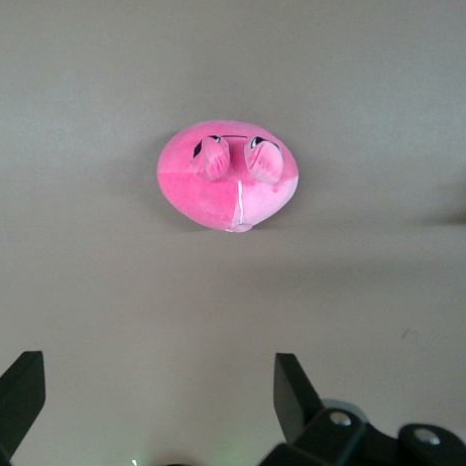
Is the breadth of the pink toy smaller than 33 centimeters? Format: JSON
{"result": true}

